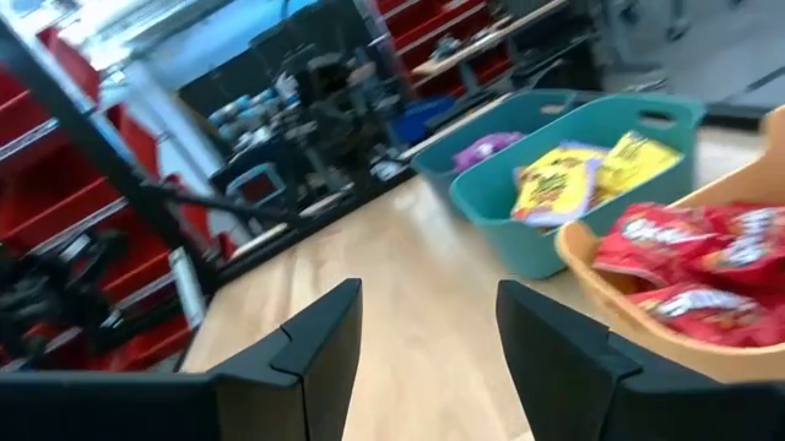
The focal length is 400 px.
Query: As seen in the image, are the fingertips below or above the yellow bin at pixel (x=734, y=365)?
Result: Above.
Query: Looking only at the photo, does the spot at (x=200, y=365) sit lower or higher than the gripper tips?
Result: Lower.
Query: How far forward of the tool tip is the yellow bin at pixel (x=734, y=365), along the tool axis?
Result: Approximately 0.032 m.
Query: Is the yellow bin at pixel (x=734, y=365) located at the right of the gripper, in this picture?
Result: yes
